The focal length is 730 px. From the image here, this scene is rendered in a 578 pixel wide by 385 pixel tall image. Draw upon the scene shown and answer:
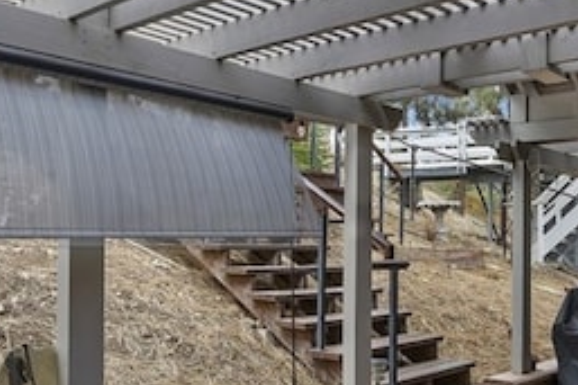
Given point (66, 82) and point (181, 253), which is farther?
point (181, 253)

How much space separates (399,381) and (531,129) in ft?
7.54

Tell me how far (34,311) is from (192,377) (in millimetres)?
1043

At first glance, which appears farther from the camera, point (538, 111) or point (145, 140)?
point (538, 111)

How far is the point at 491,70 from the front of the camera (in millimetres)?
3960

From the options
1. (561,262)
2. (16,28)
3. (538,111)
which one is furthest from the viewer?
(561,262)

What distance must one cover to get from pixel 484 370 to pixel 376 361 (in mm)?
1453

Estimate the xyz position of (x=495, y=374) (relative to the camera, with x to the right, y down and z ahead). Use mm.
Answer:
(1735, 1523, 5859)

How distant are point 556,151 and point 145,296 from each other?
12.7 ft

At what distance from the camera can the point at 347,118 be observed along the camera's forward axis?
4.43 m

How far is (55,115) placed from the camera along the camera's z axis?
3011 mm

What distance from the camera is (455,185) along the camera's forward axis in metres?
14.1

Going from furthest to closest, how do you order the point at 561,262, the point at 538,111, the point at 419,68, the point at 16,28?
the point at 561,262 > the point at 538,111 > the point at 419,68 > the point at 16,28

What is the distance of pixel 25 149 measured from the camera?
9.43ft

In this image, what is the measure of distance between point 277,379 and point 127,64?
2.53 m

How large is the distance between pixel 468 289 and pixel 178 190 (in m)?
5.69

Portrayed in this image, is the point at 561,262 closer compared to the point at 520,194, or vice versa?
the point at 520,194

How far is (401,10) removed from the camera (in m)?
3.01

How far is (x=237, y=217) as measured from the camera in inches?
136

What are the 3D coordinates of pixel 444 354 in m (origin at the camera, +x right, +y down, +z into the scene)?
(1.38, 1.44, 6.27)

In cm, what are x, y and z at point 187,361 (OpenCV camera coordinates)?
(-65, 112, 484)

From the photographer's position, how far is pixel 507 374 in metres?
5.71

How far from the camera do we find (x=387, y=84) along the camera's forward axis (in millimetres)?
4342
